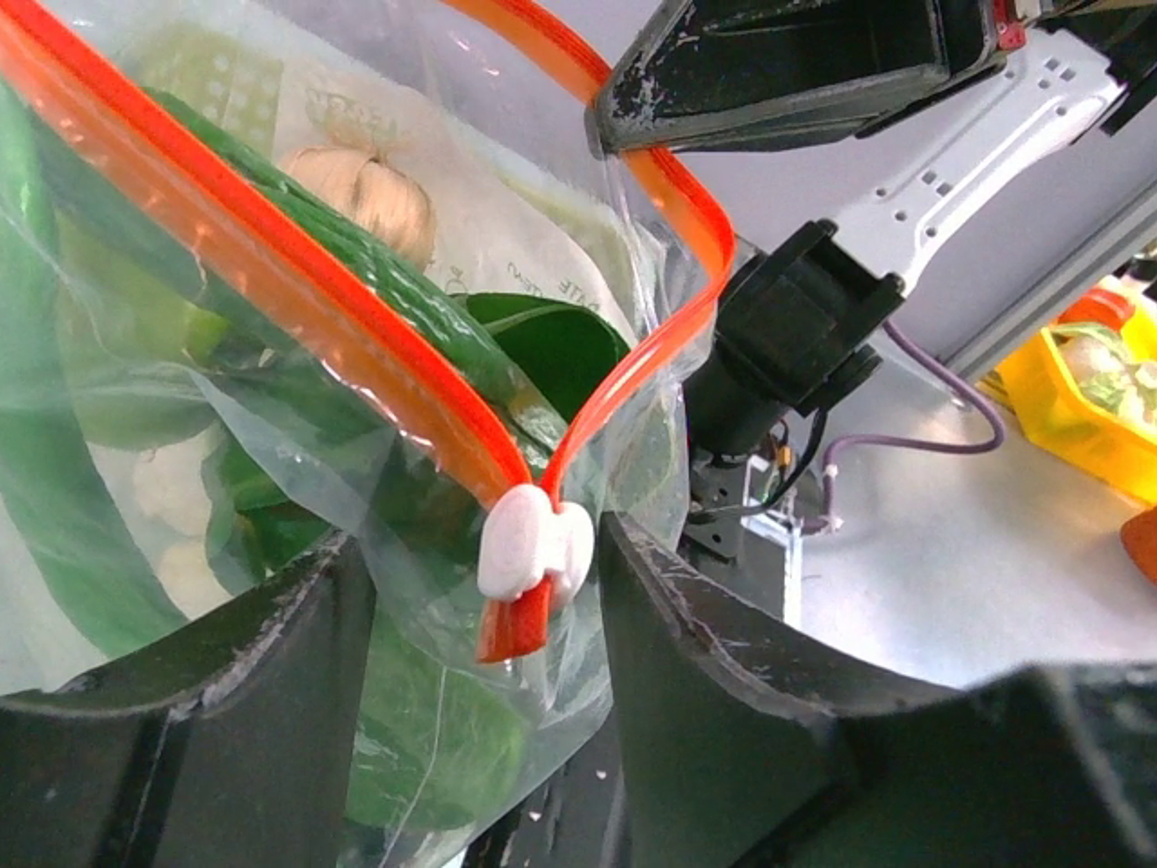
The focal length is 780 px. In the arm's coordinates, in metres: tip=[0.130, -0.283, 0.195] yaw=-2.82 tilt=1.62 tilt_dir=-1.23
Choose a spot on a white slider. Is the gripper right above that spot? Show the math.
White slider: at (537, 537)
Where the gripper would land: (485, 534)
Gap right in the image ~ -0.003 m
Gap up in the image ~ -0.022 m
Image right, in the arm's axes = (cos(yaw), sin(yaw)) = (cos(-2.82), sin(-2.82)) = (-0.949, -0.316)
Image up, in the arm's axes = (-sin(yaw), cos(yaw)) = (0.316, -0.949)
Move = gap right * image right + gap up * image up = -0.003 * (-0.949, -0.316) + (-0.022) * (0.316, -0.949) = (-0.004, 0.022) m
Target = tip + move = (0.130, -0.283) + (-0.004, 0.022) = (0.126, -0.261) m
Distance to move = sqrt((-0.004)**2 + 0.022**2) = 0.022 m
Lined up (within 0.02 m)? 0.022 >= 0.02, so no
